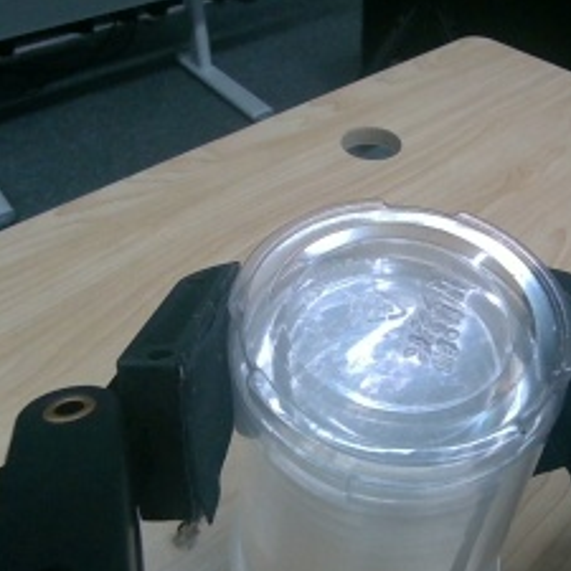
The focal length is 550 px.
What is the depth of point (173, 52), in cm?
187.8
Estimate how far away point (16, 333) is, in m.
0.32
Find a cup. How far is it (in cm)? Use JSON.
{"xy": [402, 333], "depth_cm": 8.9}
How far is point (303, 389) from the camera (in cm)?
8.2
